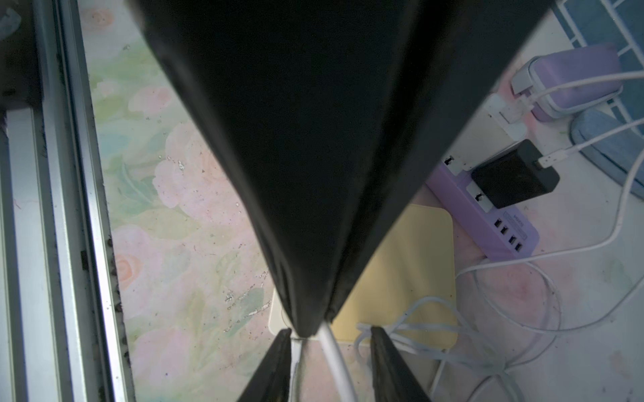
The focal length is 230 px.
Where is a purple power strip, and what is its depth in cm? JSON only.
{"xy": [501, 230], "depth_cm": 25.5}
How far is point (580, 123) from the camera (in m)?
0.317
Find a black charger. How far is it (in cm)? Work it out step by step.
Location: (511, 178)
Edge pixels: (501, 152), (527, 199)
Size in pixels = sqrt((527 - 501)^2 + (199 - 152)^2) = 54 px
Actual size ≈ 5.1 cm
Distance = focal length * actual size / size in pixels = 230 * 5.1 / 54 = 21.7 cm
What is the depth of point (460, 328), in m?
0.234
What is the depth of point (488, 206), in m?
0.254
